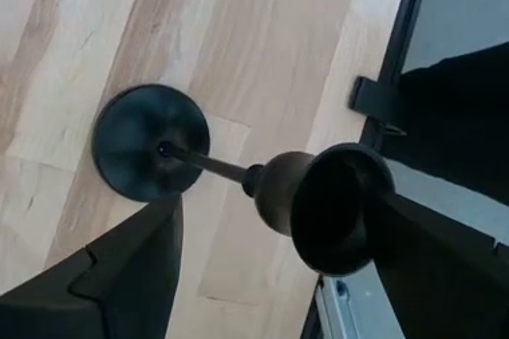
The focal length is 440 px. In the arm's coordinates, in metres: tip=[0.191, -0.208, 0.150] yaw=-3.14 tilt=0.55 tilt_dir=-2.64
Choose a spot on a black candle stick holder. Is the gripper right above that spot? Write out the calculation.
Black candle stick holder: at (312, 190)
Spot straight below the gripper: (271, 205)
Gap right in the picture: about 0.012 m
Gap up in the picture: about 0.003 m
Picture right, in the arm's axes = (cos(yaw), sin(yaw)) = (cos(-3.14), sin(-3.14)) = (-1.000, -0.002)
Picture up, in the arm's axes = (-sin(yaw), cos(yaw)) = (0.002, -1.000)
Move = gap right * picture right + gap up * picture up = 0.012 * (-1.000, -0.002) + 0.003 * (0.002, -1.000) = (-0.012, -0.003) m
New position = tip + move = (0.191, -0.208) + (-0.012, -0.003) = (0.179, -0.211) m
Length of the move = sqrt((-0.012)^2 + (-0.003)^2) = 0.012 m
Lined up (within 0.02 m)? 0.012 < 0.02, so yes
